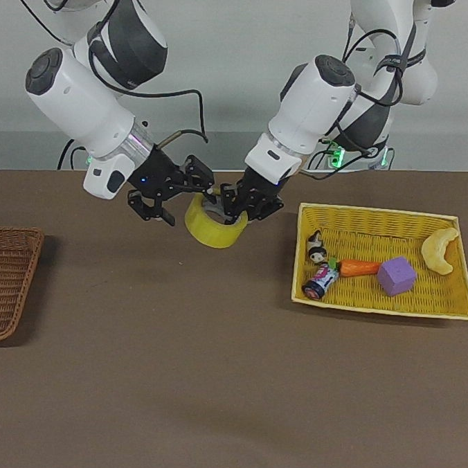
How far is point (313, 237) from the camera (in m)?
1.066
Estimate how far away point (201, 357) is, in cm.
91.0
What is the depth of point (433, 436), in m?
0.821
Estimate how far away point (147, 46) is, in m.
0.578
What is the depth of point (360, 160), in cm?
135.7
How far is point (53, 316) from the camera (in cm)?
96.6
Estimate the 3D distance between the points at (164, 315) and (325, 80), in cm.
60.6
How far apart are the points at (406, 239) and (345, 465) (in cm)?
57.3
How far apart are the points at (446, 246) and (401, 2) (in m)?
0.559
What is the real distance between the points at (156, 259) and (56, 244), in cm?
26.1
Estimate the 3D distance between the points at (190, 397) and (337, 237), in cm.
54.2
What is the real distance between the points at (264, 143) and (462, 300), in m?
0.600
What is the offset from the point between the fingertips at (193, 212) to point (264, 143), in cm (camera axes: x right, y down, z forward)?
12.2, -10.1, -10.1
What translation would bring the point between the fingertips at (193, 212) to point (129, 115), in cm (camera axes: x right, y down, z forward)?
-7.3, -11.7, -19.3
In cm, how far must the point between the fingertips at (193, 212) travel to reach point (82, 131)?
26.5
